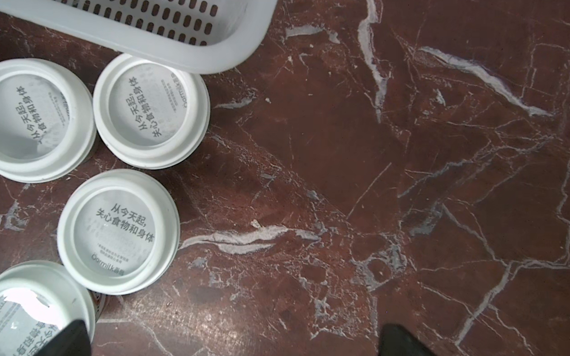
Q: How far into the scene is the point at x=300, y=347, counting from the camera (cm)? Roughly is fine. Write numbers in words.
A: twenty-seven centimetres
Q: From the camera's point of view, is the point at x=474, y=353 or the point at x=186, y=271 farther away?
A: the point at x=474, y=353
Q: The point at x=199, y=309 or the point at x=76, y=159: which one is nearer the camera?
A: the point at x=76, y=159
Q: What distance separates the point at x=469, y=175 from the camera (cm)? Roughly is fine. Write numbers in words.
A: thirty centimetres
Q: Depth to the point at x=38, y=86, please. Measure in cm. Roughly is fine. Write numbers in words.
A: sixteen centimetres
